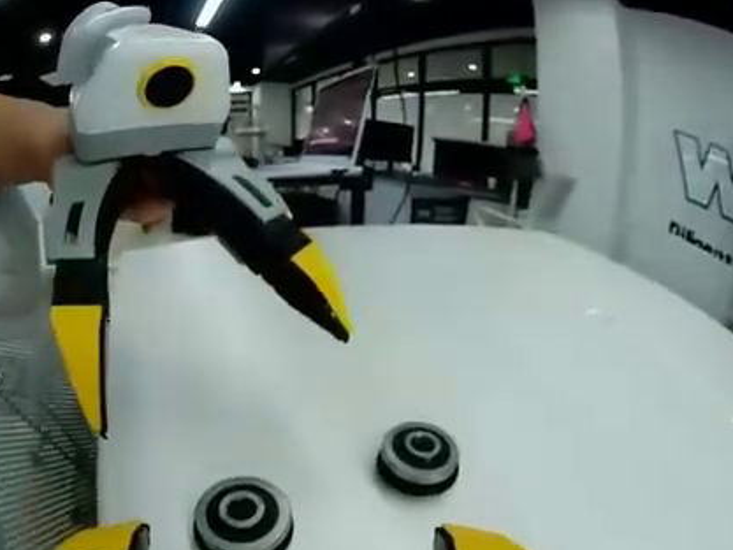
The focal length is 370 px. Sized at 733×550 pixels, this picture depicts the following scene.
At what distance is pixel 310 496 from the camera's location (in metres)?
0.156

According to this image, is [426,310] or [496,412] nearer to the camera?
[496,412]

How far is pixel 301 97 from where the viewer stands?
15.879 feet

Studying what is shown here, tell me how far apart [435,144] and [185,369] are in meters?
3.444

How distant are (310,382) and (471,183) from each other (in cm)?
232.9

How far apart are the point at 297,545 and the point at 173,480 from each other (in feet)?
0.243

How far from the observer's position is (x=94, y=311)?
0.399 feet

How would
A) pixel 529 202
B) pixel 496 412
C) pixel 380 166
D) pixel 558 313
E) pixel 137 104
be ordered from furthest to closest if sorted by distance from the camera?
pixel 380 166 > pixel 529 202 > pixel 558 313 > pixel 496 412 > pixel 137 104

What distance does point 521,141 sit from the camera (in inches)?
87.19

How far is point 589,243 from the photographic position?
6.523ft

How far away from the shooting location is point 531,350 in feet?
1.100

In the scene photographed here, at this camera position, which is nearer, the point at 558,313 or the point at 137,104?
the point at 137,104

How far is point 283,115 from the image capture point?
15.374 feet

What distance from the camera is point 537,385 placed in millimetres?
279

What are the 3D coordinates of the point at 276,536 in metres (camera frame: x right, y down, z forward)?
(-0.032, 0.103, 0.117)

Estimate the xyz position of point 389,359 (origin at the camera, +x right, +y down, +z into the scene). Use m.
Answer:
(0.019, 0.066, 0.289)

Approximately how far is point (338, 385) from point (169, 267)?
32.4 cm

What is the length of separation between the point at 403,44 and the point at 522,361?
4.084 meters

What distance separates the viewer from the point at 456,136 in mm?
3610

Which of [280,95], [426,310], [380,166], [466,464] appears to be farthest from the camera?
[280,95]

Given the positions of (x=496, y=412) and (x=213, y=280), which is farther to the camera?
(x=213, y=280)

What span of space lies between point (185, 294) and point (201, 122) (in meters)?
0.257

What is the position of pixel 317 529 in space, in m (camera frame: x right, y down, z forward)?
(-0.018, 0.114, 0.139)
